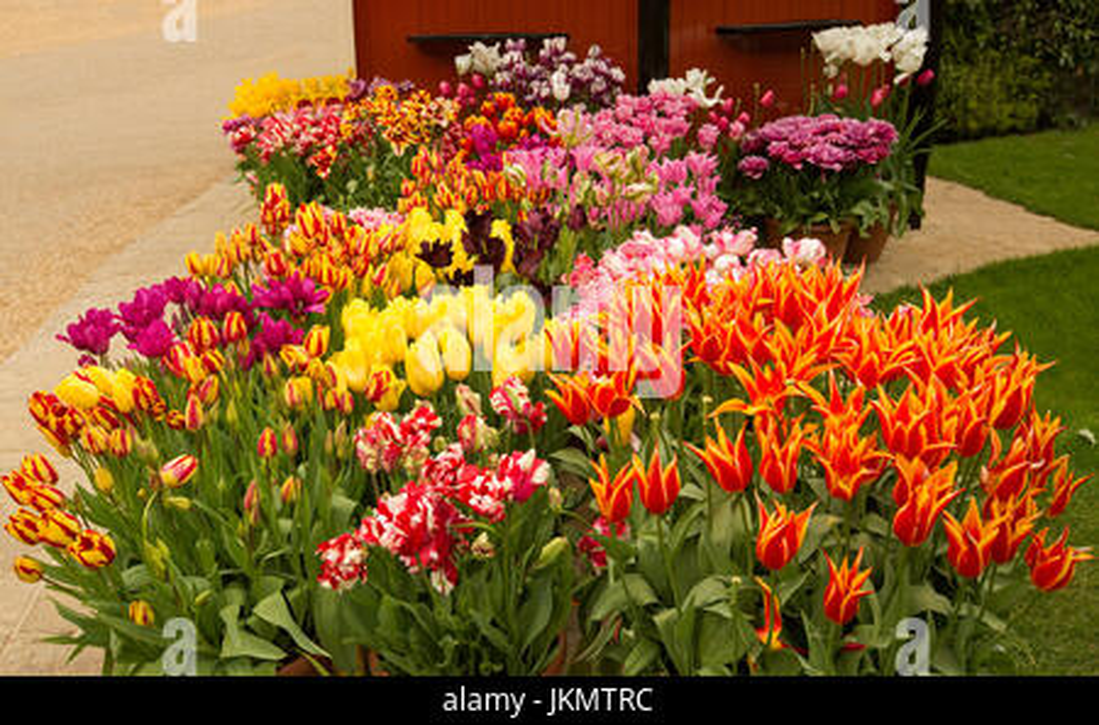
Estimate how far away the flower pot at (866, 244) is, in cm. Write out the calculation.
Endpoints: (846, 244), (887, 244)
True size ≈ 25.4 cm
Apparent size = 887 - 846 = 41 px
Focal length ≈ 1120 px
Depth = focal length * true size / apparent size = 1120 * 25.4 / 41 = 693.9 cm
